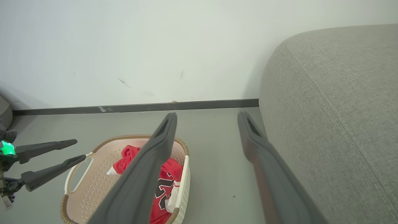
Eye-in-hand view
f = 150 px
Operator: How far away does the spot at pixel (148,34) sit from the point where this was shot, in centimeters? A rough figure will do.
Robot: The depth is 48 cm.
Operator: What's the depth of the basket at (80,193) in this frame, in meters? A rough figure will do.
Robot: Estimated at 0.38 m.
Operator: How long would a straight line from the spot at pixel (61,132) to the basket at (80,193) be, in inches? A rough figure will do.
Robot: That's roughly 21 in.
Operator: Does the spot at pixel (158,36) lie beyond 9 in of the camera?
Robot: yep
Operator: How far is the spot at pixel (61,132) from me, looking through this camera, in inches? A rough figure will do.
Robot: Maybe 29 in.
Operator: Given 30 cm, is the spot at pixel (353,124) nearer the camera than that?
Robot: yep
